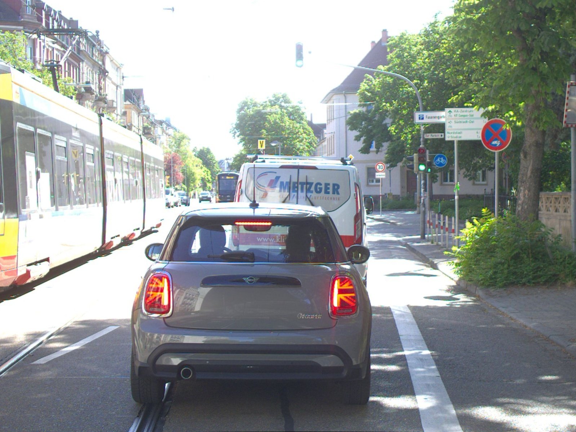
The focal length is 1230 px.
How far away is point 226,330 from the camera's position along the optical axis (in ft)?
27.3

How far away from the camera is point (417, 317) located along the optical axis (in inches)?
619

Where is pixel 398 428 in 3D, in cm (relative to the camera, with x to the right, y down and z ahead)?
(73, 139, 813)

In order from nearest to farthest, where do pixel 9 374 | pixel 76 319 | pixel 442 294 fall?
pixel 9 374 → pixel 76 319 → pixel 442 294

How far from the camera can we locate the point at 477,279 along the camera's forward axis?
21077mm

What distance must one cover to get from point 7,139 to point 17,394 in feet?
26.2

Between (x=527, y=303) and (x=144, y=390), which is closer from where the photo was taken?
(x=144, y=390)

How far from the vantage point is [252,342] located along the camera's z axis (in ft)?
26.9

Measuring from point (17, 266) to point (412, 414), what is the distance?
943 cm

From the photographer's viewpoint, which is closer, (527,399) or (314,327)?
(314,327)

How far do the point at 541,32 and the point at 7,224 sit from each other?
9.33 metres

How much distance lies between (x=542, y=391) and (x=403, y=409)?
5.87 feet

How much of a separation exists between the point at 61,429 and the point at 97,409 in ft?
2.17

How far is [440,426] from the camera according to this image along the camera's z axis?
8.18 m

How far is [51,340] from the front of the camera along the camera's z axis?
12.9 metres

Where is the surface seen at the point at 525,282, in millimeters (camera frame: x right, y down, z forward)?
(3808, 1063, 19793)

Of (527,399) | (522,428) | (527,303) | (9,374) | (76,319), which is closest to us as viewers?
(522,428)

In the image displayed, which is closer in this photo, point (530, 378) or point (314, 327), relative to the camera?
point (314, 327)

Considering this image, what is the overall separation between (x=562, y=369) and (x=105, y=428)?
4.87 meters

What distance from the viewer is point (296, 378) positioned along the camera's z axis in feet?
27.2

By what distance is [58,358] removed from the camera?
37.3ft

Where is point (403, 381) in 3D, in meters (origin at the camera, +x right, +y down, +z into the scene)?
(0.95, 1.36, 10.18)

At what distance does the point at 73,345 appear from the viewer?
12351 mm
